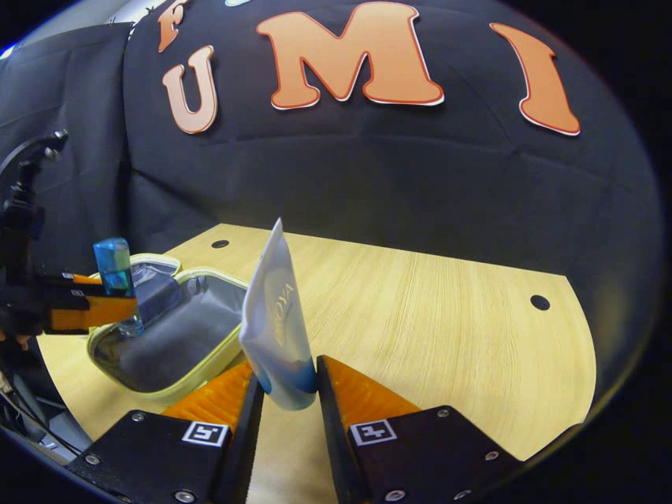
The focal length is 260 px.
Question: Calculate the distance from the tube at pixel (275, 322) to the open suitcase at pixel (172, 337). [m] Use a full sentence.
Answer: The Euclidean distance from the tube at pixel (275, 322) to the open suitcase at pixel (172, 337) measures 0.379 m.

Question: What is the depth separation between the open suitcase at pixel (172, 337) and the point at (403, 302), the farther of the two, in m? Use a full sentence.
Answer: The front-to-back separation from the open suitcase at pixel (172, 337) back to the point at (403, 302) is 0.109 m.

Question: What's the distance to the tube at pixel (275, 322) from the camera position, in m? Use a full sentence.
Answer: Seen from the camera, the tube at pixel (275, 322) lies at a depth of 0.094 m.

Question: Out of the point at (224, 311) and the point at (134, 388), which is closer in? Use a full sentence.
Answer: Comparing how far the point at (224, 311) and the point at (134, 388) are from the camera, the nearer is the point at (134, 388).

